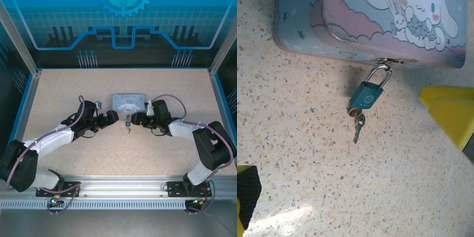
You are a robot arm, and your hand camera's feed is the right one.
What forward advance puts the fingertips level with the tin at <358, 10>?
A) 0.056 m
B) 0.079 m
B) 0.079 m
